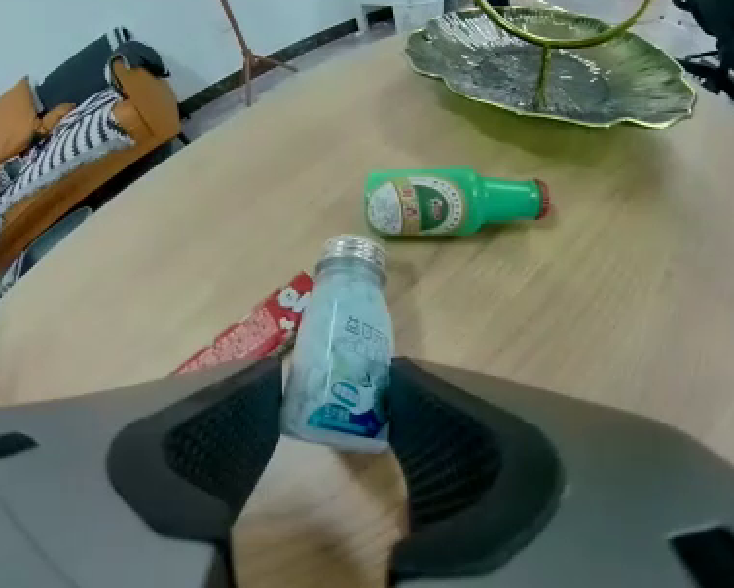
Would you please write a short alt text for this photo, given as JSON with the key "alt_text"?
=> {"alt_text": "A gripper holding a small bottle with a silver cap above a wooden table, with a green bottle, a red packet and a leaf-shaped dish nearby"}
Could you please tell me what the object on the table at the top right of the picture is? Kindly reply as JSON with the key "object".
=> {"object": "green leaf-shaped dish with a gold stem"}
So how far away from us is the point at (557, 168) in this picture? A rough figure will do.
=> Somewhere near 164 mm.
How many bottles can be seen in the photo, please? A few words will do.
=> Two bottles
